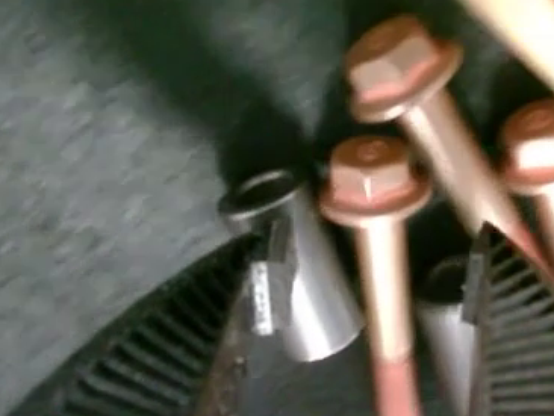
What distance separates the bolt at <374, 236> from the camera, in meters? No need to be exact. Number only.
0.11
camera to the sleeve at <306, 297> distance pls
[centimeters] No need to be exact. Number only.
12
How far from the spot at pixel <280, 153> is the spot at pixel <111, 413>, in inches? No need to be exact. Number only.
2
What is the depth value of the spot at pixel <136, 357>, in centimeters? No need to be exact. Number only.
10
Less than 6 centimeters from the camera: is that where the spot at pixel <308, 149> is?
no
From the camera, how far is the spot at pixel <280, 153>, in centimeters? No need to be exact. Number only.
11
